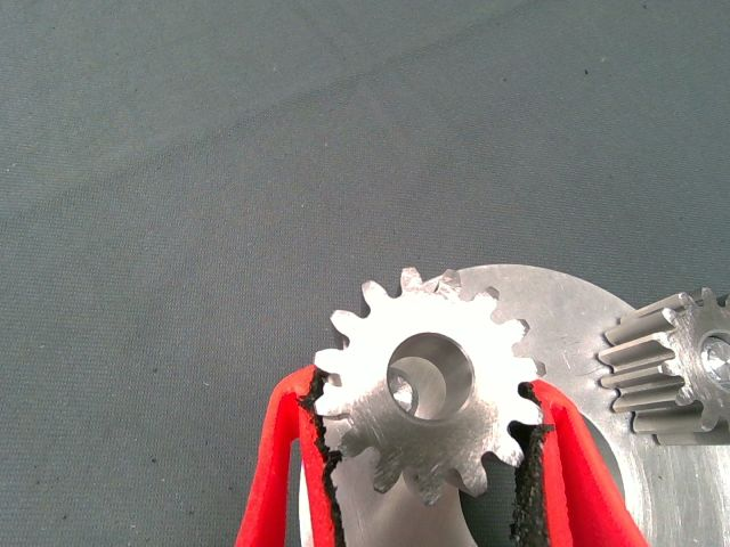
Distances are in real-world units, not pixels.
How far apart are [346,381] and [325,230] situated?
0.076 meters

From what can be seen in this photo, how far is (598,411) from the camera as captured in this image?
0.431ft

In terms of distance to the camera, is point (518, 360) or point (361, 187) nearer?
point (518, 360)

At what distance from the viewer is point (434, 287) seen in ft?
0.293

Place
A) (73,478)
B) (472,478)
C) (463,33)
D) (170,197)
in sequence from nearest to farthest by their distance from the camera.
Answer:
(472,478)
(73,478)
(170,197)
(463,33)

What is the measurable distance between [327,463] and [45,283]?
108 millimetres

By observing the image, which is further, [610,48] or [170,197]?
[610,48]

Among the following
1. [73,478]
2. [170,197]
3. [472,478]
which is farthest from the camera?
[170,197]

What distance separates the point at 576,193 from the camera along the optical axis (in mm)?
168

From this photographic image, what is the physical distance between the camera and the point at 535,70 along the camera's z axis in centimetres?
18.7

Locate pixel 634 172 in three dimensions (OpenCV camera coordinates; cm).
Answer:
(10.5, -4.2, 17.6)

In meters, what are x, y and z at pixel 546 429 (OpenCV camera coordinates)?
(0.031, 0.027, 0.077)

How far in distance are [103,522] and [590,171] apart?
19.4 centimetres

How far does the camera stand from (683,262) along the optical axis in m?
0.163

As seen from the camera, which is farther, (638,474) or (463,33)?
(463,33)

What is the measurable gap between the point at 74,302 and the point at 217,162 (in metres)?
0.061

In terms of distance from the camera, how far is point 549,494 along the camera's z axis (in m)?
0.069

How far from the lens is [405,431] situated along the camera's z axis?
7.6cm

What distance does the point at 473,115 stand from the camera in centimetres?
17.3

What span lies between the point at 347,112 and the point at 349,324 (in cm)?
10.6

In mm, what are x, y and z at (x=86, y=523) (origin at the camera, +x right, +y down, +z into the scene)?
(-71, 61, 109)

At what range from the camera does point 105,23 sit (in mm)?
163

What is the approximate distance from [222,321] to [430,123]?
0.343ft
